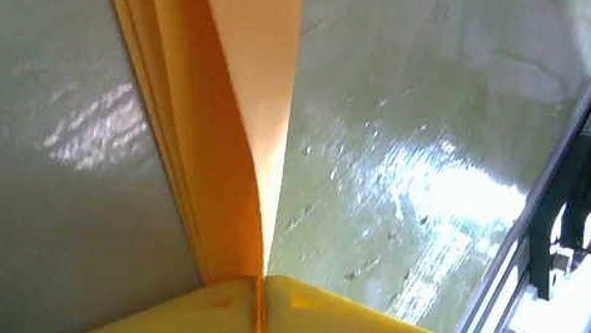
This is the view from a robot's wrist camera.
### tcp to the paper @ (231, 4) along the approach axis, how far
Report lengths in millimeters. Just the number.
8

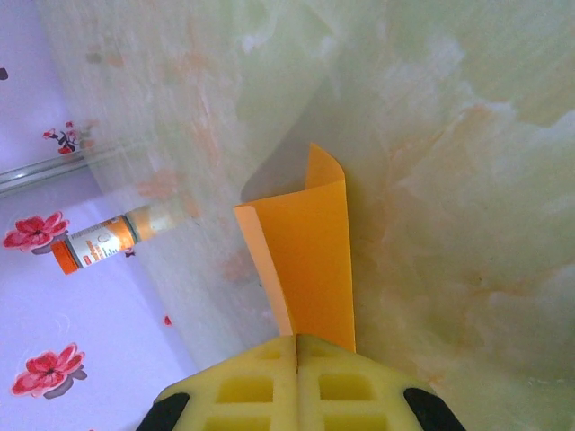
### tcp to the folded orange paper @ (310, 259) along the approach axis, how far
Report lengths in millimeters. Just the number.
21

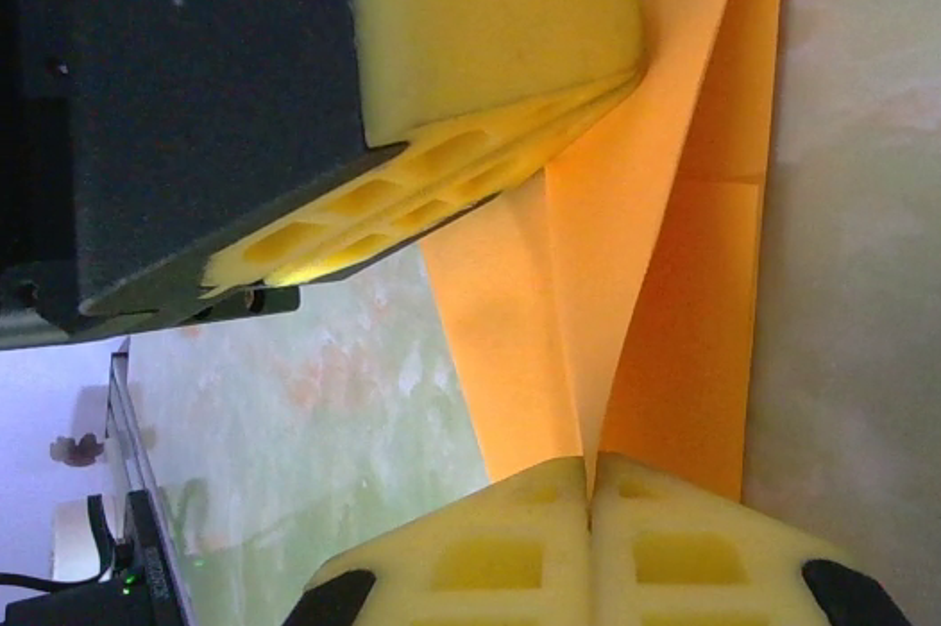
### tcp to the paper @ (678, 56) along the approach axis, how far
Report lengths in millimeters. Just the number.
22

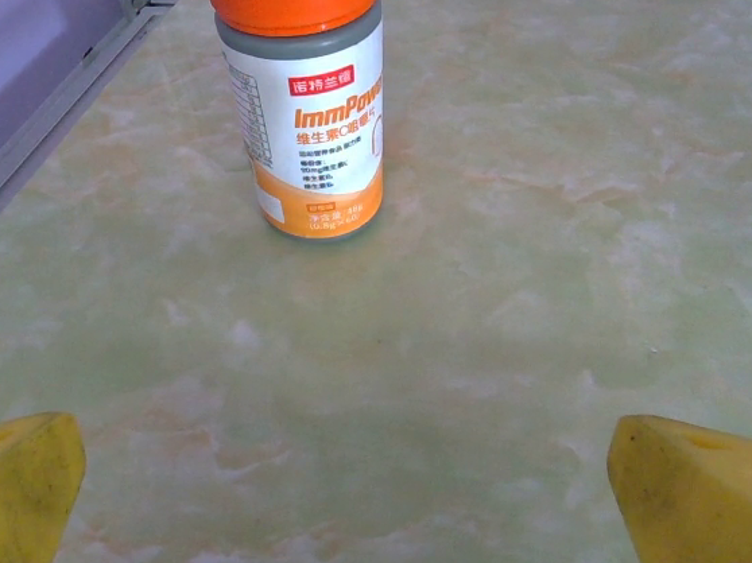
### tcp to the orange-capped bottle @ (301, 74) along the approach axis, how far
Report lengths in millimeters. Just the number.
92

